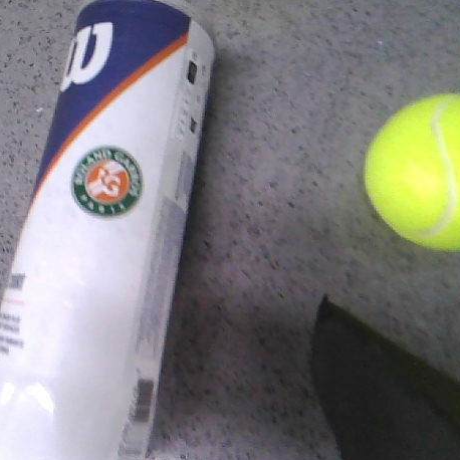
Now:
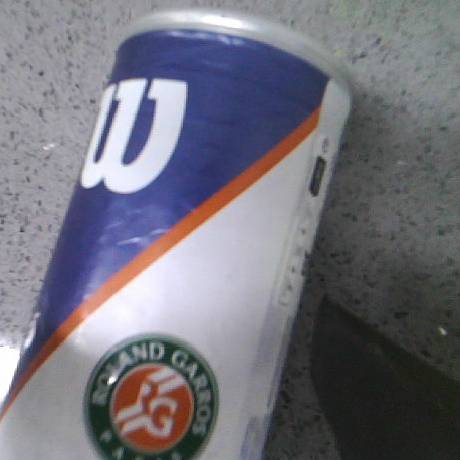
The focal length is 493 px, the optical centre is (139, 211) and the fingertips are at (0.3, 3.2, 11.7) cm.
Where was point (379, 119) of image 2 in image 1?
[249, 69]
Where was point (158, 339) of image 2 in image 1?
[106, 148]
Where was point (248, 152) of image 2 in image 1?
[148, 52]
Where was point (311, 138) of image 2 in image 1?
[184, 48]
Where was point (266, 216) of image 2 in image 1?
[161, 87]
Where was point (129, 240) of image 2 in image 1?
[87, 105]
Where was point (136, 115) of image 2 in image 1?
[87, 43]
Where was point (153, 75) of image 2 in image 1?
[94, 22]
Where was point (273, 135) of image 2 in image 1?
[161, 44]
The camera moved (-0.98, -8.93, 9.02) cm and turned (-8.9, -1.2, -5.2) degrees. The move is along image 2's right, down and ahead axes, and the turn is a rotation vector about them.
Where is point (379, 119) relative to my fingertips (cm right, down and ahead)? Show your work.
In image 1: (249, 69)
Lens distortion: small
Corrected for the turn = (249, 69) rotated by (8.9, 1.2, 5.2) degrees = (284, -7)
Shift in y = -7 − 119 = -126 px
Pixels from centre = -7 − 211 = -218 px
Depth = (focal length × move down − pixels from centre × move ahead) ÷ shift = (493 × (-8.93) − (-218) × 9.02) ÷ (-126) = (-4402.49 − (-1966.36)) ÷ (-126) = -2436.13 ÷ (-126) = 19.3 cm
Right of the camera = (x − centre x) × depth ÷ focal length = (379 − 139) × 19.3 ÷ 493 = 9.4 cm
Down from the camera = (y − centre y) × depth ÷ focal length = (119 − 211) × 19.3 ÷ 493 = -3.6 cm
Offset = (right, down, depth) − fingertips = (9.4, -3.6, 19.3) − (0.3, 3.2, 11.7) = (9.1, -6.8, 7.6) cm
Between the fingers? no
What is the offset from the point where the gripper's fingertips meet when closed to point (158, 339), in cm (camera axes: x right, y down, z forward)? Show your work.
In image 1: (106, 148)
Lens distortion: small
Corrected for the turn = (106, 148) rotated by (8.9, 1.2, 5.2) degrees = (125, 66)
Shift in y = 66 − 339 = -273 px
Pixels from centre = 66 − 211 = -145 px
Depth = (focal length × move down − pixels from centre × move ahead) ÷ shift = (493 × (-8.93) − (-145) × 9.02) ÷ (-273) = (-4402.49 − (-1307.9)) ÷ (-273) = -3094.59 ÷ (-273) = 11.3 cm
Right of the camera = (x − centre x) × depth ÷ focal length = (158 − 139) × 11.3 ÷ 493 = 0.4 cm
Down from the camera = (y − centre y) × depth ÷ focal length = (339 − 211) × 11.3 ÷ 493 = 2.9 cm
Offset = (right, down, depth) − fingertips = (0.4, 2.9, 11.3) − (0.3, 3.2, 11.7) = (0.1, -0.3, -0.4) cm
Between the fingers? yes
